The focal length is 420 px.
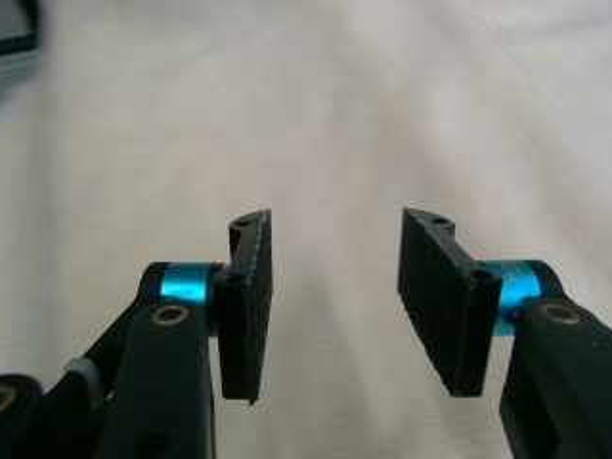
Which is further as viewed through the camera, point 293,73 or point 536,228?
point 293,73

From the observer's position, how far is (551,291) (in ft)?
0.253

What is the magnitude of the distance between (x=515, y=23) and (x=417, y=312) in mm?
247

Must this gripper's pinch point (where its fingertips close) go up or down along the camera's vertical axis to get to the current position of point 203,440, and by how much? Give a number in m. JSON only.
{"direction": "down", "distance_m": 0.017}

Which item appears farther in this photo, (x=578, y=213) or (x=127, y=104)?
(x=127, y=104)

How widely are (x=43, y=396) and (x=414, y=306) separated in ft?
0.262

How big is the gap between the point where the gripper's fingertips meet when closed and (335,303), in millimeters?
65

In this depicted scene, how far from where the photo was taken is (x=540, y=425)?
0.065 m

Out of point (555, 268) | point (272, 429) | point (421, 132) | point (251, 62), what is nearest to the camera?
point (272, 429)

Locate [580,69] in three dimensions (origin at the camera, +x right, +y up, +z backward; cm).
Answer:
(15.8, 9.2, -24.2)

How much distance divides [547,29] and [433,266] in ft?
0.820

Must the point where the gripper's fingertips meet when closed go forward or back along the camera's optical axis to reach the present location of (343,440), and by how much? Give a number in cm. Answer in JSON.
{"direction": "forward", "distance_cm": 3.5}

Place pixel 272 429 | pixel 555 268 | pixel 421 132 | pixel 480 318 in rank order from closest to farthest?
pixel 480 318 < pixel 272 429 < pixel 555 268 < pixel 421 132

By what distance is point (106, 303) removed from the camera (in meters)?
0.175

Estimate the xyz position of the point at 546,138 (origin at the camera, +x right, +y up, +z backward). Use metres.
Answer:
(0.123, 0.047, -0.216)

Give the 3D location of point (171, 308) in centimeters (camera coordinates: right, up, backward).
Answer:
(-2.3, -1.3, -6.9)

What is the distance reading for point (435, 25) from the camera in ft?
0.868

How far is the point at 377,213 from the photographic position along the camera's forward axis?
0.194m

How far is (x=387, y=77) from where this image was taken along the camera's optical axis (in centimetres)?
24.0

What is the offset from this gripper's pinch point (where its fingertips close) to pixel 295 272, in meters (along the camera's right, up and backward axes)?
(-0.010, -0.012, -0.068)

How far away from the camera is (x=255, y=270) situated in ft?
0.263

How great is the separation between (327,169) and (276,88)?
2.58 inches

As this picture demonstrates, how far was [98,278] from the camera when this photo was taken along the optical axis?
181 millimetres

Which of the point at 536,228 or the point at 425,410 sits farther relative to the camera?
the point at 536,228

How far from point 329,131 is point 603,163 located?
0.136 metres

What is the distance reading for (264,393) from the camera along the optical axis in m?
0.155

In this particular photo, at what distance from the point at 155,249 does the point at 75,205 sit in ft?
0.169
